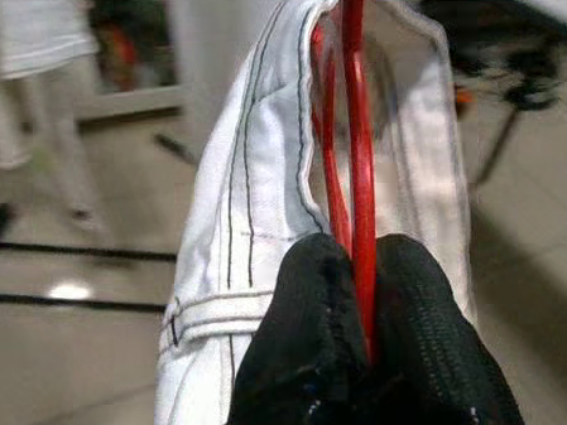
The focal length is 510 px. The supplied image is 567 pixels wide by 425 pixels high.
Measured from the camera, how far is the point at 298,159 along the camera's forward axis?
0.126m

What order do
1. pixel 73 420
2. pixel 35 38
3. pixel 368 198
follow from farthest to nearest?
1. pixel 73 420
2. pixel 35 38
3. pixel 368 198

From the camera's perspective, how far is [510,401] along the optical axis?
0.198 ft

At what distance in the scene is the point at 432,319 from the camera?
0.066 m

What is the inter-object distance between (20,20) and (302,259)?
0.632 m

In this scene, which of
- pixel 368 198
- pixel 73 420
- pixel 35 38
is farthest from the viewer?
pixel 73 420

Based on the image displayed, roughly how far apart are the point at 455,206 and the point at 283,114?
0.187ft

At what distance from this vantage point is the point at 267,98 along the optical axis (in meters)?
0.138

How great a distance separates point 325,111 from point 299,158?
0.014 meters

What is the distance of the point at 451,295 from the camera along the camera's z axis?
73 millimetres

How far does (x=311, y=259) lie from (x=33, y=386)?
1019 mm

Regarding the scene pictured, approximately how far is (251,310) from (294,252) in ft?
0.110

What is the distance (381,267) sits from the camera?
0.262 ft

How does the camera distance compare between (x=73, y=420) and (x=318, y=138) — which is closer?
(x=318, y=138)

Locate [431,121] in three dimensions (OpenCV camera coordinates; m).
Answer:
(0.043, -0.026, 0.145)

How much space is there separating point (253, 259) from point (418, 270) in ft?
0.168

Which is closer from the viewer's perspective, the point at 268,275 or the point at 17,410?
the point at 268,275

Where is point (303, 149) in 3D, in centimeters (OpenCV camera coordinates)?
(0.5, -1.6, 12.5)

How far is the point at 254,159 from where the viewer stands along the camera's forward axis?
0.434 feet

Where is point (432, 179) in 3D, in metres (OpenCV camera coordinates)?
(0.043, -0.010, 0.145)

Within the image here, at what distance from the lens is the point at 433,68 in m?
0.145

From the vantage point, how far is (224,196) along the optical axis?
0.428ft

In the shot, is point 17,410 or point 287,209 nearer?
point 287,209
